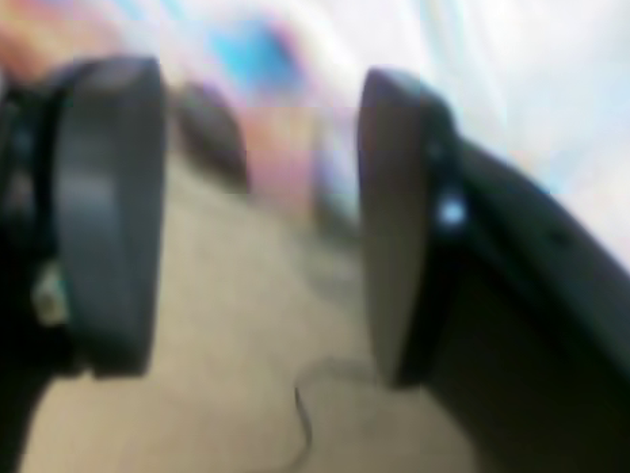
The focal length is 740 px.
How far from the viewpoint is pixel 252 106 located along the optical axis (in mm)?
138

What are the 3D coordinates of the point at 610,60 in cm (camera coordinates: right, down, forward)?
(5.3, -3.2, 13.7)

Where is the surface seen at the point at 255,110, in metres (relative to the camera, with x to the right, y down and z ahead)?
(-0.012, -0.024, 0.138)

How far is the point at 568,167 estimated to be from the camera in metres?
0.14

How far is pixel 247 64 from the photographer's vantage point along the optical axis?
0.441 ft

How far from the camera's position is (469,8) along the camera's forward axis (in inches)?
5.21

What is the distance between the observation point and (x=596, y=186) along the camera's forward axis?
0.15m

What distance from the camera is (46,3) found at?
0.13 m

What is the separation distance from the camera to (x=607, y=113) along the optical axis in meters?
0.14

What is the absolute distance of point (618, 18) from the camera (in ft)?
0.44

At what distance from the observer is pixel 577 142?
14.3cm
